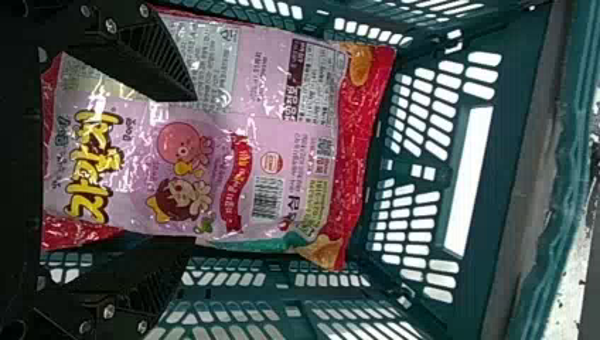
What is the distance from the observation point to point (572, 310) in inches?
59.27

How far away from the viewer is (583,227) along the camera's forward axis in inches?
57.45

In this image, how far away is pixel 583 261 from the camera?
4.863 ft
